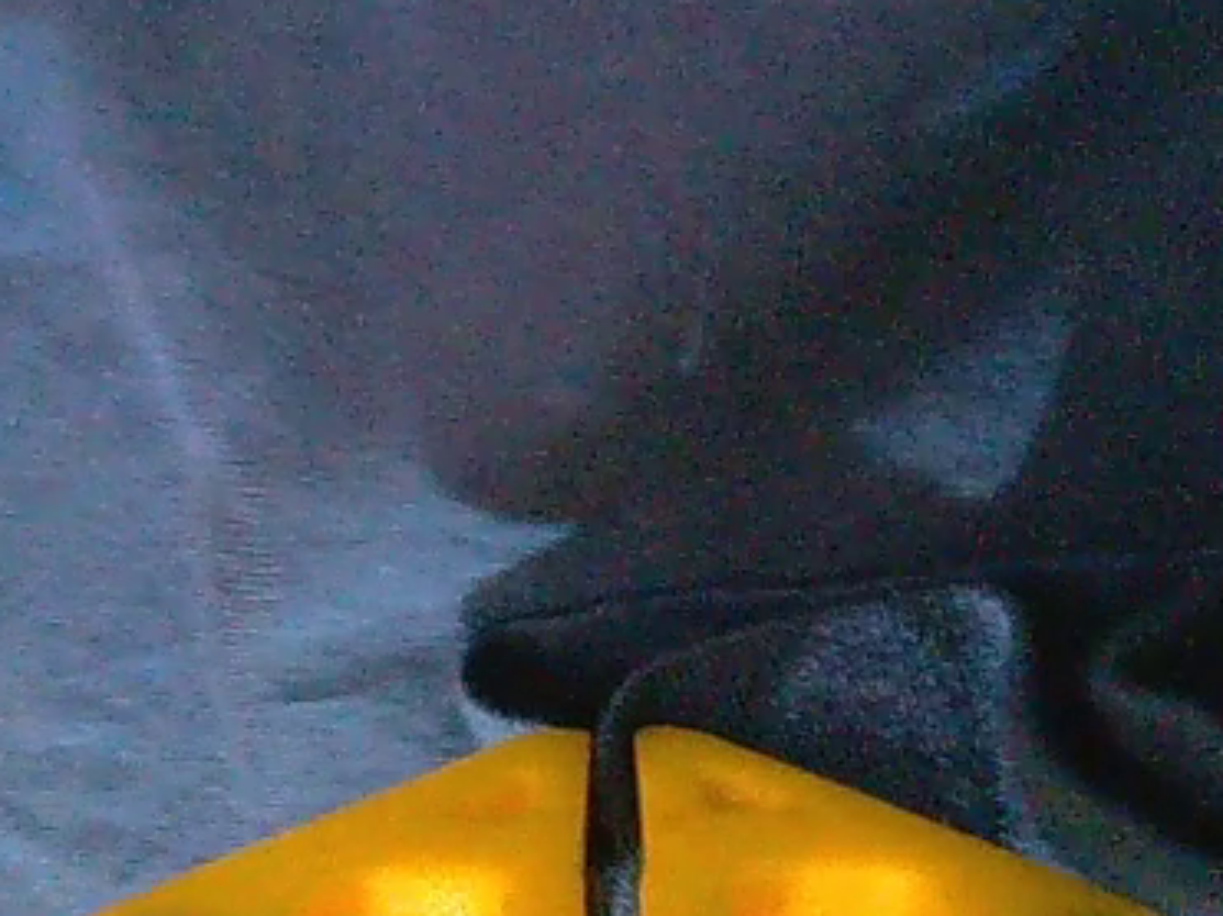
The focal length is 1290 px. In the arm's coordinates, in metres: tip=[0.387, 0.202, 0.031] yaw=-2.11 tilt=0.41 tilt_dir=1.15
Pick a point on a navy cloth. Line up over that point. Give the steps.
Navy cloth: pixel (868, 687)
Going straight down, the gripper lands at: (666, 697)
Error right in the image ≈ 0.016 m
Error up in the image ≈ 0.012 m
Image right, in the arm's axes = (cos(yaw), sin(yaw)) = (cos(-2.11), sin(-2.11)) = (-0.513, -0.858)
Image up, in the arm's axes = (-sin(yaw), cos(yaw)) = (0.858, -0.513)
Move = error right × image right + error up × image up = 0.016 × (-0.513, -0.858) + 0.012 × (0.858, -0.513) = (0.002, -0.020) m
New position = tip + move = (0.387, 0.202) + (0.002, -0.020) = (0.389, 0.182) m
Length of the move = √(0.002² + (-0.020)²) = 0.02010 m
Lined up before the move (within 0.02 m)? 0.02010 ≥ 0.02, so no
